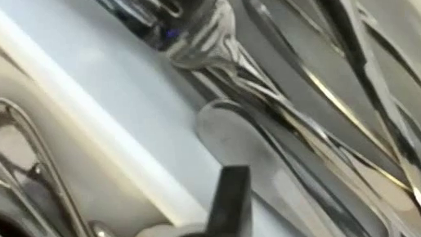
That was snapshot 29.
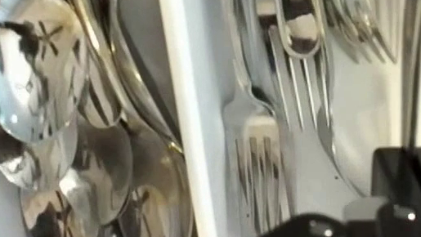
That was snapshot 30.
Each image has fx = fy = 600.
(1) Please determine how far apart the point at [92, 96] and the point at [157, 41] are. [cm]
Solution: ~3.4 centimetres.
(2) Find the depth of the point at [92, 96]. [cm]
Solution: ~25.0 centimetres.
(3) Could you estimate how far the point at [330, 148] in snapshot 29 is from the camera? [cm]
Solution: ~18.7 centimetres.
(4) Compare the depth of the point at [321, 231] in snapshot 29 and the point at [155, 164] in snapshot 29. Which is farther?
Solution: The point at [321, 231] in snapshot 29.
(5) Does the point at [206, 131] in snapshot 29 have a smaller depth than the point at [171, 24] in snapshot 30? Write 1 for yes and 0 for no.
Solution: 1
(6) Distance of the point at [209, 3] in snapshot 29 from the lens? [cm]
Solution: ~17.6 centimetres.
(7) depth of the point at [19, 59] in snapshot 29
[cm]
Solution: ~14.9 centimetres.
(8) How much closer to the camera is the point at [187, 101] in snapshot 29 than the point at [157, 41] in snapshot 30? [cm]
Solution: 6.0 centimetres.
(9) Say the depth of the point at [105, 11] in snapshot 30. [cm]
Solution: ~23.8 centimetres.
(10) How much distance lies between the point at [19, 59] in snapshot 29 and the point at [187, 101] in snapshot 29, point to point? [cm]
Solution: ~5.2 centimetres.
